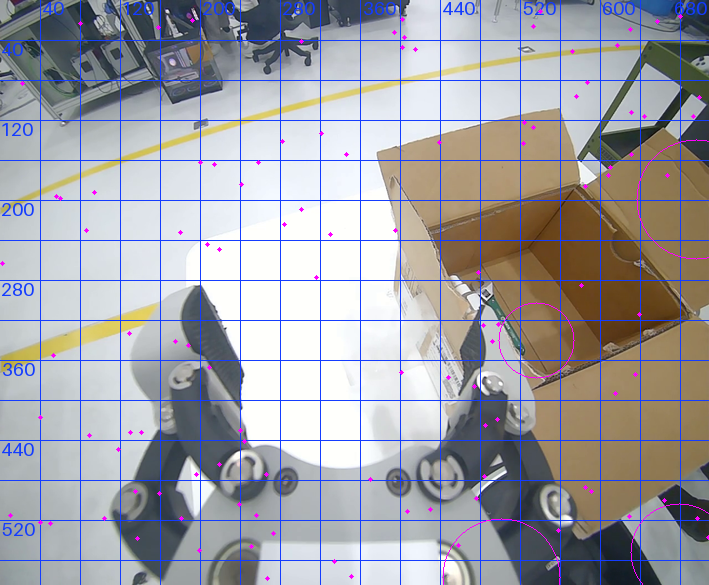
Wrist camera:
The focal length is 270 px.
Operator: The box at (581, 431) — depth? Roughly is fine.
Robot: 0.2 metres.
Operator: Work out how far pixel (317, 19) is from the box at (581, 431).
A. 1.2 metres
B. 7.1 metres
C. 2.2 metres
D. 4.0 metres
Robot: D.
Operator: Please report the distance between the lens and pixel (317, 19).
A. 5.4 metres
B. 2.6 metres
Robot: B.
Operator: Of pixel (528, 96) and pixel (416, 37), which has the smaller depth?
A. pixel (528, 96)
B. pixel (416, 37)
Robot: A.
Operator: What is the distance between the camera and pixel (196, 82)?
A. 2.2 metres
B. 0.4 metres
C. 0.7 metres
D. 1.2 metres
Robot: A.
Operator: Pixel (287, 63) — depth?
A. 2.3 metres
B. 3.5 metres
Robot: A.
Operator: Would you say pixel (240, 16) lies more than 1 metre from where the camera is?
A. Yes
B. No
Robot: A.
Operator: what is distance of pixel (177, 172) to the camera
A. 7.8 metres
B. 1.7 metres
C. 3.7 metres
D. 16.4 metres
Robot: B.
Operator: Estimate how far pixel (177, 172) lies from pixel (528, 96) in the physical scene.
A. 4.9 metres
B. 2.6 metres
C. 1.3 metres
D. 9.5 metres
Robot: B.
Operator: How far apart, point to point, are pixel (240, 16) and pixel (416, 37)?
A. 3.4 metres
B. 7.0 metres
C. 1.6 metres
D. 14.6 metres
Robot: C.
